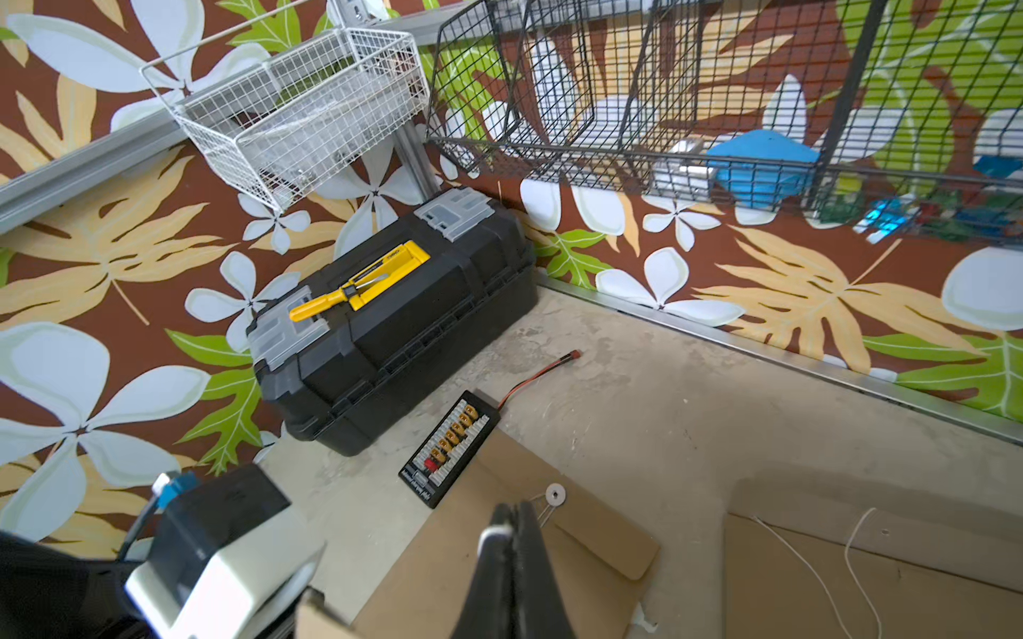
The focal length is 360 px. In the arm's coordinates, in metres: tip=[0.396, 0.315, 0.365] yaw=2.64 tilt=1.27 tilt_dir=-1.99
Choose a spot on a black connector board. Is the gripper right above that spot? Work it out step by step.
Black connector board: at (435, 467)
Spot straight below the gripper: below the picture
Offset right in the picture ≈ -0.188 m
Offset up in the picture ≈ 0.177 m
Picture right, in the arm's axes = (cos(yaw), sin(yaw)) = (cos(2.64), sin(2.64)) = (-0.877, 0.481)
Picture up, in the arm's axes = (-sin(yaw), cos(yaw)) = (-0.481, -0.877)
Move = offset right * picture right + offset up * picture up = -0.188 * (-0.877, 0.481) + 0.177 * (-0.481, -0.877) = (0.080, -0.246) m
Target = tip + move = (0.396, 0.315) + (0.080, -0.246) = (0.476, 0.069) m
Distance to move = sqrt(0.080^2 + (-0.246)^2) = 0.259 m
Lined up (within 0.02 m)? 0.259 >= 0.02, so no
